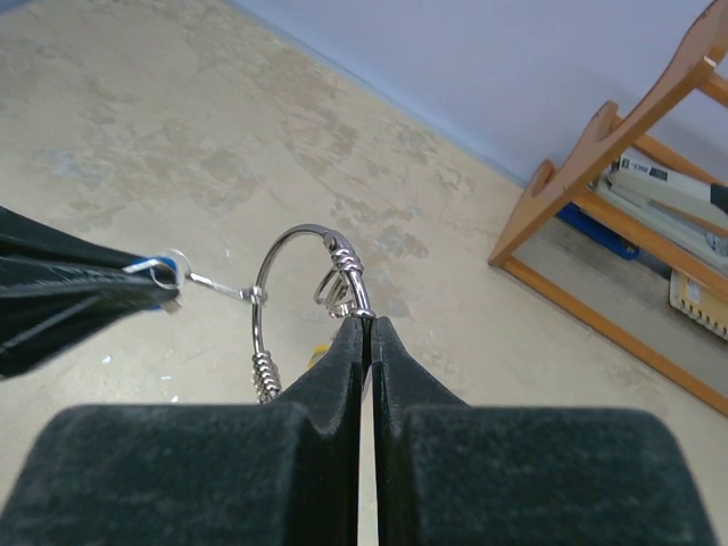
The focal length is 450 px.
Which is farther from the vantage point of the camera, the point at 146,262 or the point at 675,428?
the point at 675,428

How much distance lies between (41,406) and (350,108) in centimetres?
49.0

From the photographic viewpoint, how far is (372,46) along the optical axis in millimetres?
623

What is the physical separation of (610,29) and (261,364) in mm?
506

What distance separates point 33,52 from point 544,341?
2.299 feet

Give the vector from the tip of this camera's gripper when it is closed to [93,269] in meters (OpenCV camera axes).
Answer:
(-0.117, -0.020, 0.038)

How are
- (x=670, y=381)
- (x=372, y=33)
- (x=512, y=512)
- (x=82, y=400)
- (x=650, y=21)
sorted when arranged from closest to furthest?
(x=512, y=512), (x=82, y=400), (x=650, y=21), (x=670, y=381), (x=372, y=33)

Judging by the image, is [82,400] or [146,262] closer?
[146,262]

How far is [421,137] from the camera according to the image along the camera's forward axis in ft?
2.042

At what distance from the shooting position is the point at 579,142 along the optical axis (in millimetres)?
478

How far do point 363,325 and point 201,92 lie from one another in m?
0.542

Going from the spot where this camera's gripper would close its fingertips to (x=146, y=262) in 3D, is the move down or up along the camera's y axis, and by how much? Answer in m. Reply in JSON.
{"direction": "up", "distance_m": 0.024}

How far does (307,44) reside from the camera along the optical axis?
2.149ft

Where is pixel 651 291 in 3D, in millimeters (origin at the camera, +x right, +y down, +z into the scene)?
(375, 17, 593)

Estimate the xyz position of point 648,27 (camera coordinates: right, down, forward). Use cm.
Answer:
(28.4, -25.7, 45.1)

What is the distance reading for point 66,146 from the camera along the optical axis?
0.488 metres

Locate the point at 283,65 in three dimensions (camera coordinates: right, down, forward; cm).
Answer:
(-12.3, -30.0, 62.3)

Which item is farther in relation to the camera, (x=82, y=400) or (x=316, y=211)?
(x=316, y=211)

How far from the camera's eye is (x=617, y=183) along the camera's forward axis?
1.345 ft

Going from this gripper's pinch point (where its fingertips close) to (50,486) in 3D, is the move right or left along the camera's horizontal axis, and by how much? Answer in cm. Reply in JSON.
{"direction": "left", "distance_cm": 2.1}

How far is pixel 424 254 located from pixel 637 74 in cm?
30.6

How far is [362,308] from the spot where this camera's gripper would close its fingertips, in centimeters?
0.8

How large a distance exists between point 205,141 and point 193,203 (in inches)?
3.55

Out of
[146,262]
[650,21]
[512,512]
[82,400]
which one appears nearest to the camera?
[512,512]

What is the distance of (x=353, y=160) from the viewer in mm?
573

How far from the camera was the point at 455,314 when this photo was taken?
50.7 cm

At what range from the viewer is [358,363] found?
104 mm
